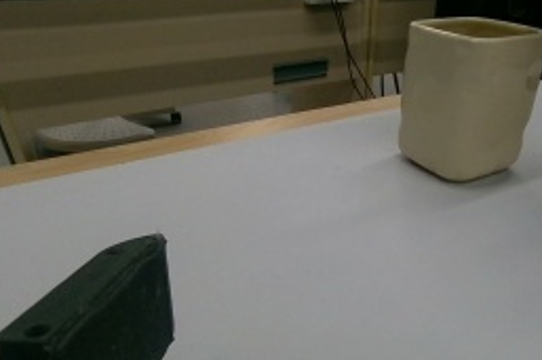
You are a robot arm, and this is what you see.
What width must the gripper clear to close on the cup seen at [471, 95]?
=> About 9.9 centimeters.
